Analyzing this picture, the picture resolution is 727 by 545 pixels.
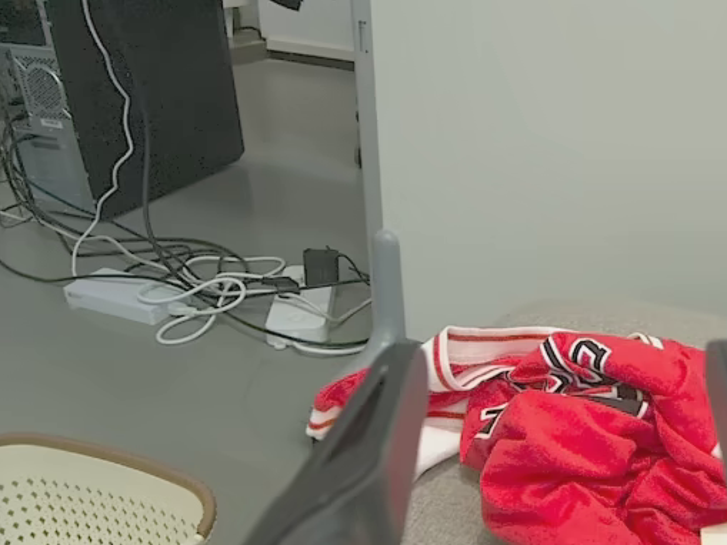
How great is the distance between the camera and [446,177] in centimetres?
87.7

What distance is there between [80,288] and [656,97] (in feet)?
3.556

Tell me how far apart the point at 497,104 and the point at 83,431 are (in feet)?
2.289

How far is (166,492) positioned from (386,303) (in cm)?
38.3

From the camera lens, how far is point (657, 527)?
0.922 feet

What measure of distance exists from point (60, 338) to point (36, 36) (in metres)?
0.555

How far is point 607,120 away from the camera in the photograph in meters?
0.722

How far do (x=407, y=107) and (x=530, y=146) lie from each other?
0.162m

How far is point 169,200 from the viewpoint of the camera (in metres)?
1.842

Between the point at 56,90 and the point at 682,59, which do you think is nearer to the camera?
the point at 682,59

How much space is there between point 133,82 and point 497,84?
1039mm

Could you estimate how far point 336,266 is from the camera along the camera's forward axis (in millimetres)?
1376

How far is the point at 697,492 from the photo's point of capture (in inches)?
10.92

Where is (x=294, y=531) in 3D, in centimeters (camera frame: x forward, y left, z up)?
(7.7, 0.7, -2.7)

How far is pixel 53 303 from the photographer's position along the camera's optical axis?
139.1 centimetres

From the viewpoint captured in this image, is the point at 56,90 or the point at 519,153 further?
the point at 56,90

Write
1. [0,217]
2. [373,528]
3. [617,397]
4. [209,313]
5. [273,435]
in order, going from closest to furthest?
1. [373,528]
2. [617,397]
3. [273,435]
4. [209,313]
5. [0,217]

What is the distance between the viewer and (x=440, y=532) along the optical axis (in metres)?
0.331

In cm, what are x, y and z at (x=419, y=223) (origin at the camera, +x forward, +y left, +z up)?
(93.0, -7.1, 6.2)

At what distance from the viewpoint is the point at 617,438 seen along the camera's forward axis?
30.3cm

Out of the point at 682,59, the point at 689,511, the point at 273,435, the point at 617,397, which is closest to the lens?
the point at 689,511

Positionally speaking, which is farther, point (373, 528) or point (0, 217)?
point (0, 217)

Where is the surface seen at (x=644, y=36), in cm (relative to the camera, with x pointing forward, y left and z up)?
(66.3, -27.5, 24.0)
